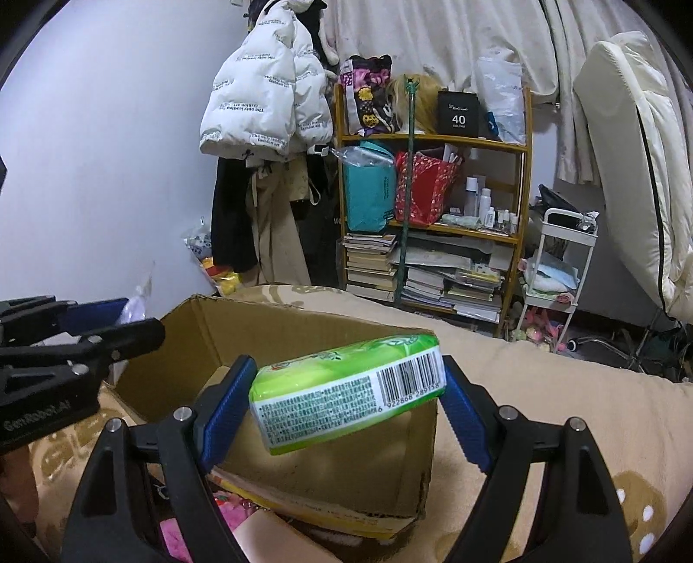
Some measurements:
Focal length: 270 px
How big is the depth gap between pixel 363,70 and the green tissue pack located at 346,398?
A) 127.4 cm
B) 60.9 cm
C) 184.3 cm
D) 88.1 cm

B) 60.9 cm

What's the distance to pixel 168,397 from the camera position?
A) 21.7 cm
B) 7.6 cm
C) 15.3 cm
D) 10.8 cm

A) 21.7 cm

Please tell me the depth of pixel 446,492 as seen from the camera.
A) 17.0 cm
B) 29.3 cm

A) 17.0 cm

